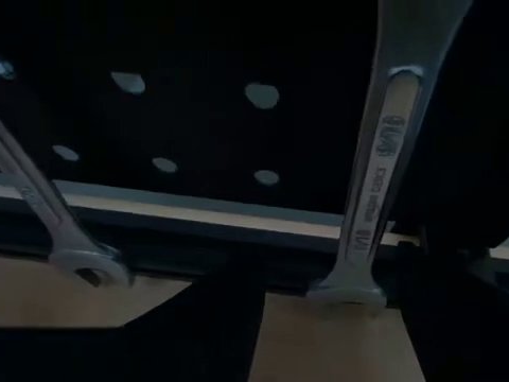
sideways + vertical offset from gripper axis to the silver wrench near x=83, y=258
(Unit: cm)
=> left 8.5, then down 0.8
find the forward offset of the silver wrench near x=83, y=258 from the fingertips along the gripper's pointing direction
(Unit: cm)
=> 0.9
